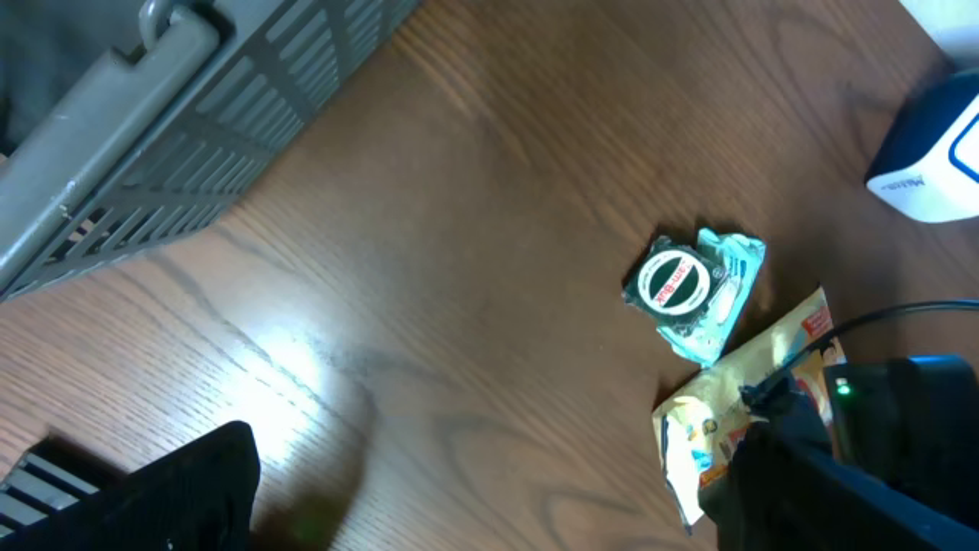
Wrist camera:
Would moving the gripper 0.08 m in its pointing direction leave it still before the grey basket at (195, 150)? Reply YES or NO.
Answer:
YES.
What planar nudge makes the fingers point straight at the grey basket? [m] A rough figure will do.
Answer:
Left by 0.12 m, up by 0.03 m.
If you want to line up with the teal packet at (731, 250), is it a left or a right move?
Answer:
Right.
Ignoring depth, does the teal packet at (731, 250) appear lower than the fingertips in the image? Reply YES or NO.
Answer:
NO.
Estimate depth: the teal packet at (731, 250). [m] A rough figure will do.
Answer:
About 0.42 m.
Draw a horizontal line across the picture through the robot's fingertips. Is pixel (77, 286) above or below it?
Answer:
Above.
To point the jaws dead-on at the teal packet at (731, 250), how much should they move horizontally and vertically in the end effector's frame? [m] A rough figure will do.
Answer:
Right by 0.20 m, down by 0.09 m.
